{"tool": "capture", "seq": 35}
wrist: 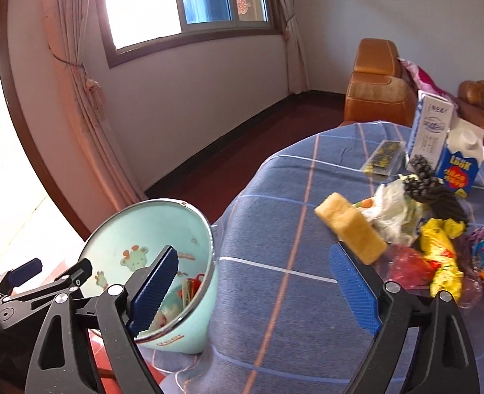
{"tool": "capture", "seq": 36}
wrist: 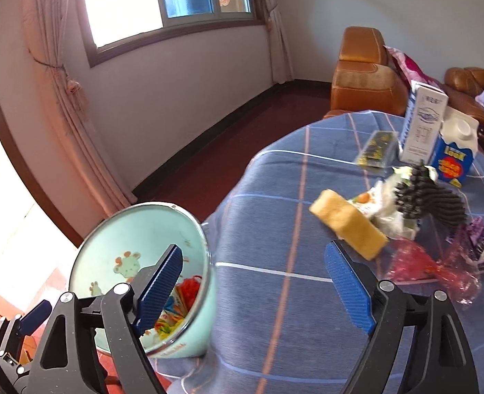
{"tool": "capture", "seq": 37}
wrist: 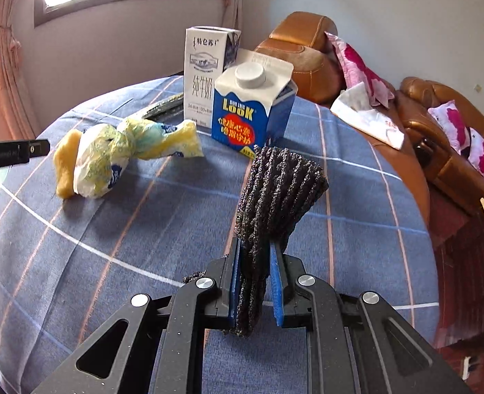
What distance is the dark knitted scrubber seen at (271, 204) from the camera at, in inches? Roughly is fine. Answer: Approx. 4 in
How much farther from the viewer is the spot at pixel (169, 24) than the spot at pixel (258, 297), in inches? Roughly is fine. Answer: Approx. 44 in
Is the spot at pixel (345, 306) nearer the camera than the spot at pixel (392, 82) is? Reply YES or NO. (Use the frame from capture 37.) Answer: YES
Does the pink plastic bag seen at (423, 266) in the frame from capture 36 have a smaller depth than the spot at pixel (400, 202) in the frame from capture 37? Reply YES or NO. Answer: YES
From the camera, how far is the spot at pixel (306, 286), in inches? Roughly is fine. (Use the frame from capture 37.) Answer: Approx. 3 in
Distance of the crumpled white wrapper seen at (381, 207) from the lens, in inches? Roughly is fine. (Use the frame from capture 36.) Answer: Approx. 7 in
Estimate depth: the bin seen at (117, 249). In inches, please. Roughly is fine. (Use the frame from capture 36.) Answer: Approx. 12 in
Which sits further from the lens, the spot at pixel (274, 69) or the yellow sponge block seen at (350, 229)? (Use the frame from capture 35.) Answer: The spot at pixel (274, 69)
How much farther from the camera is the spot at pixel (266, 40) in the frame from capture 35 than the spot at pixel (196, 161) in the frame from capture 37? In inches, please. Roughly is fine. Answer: 55 in
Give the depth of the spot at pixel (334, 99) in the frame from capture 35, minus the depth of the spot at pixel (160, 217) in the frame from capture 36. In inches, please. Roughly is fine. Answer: 75 in
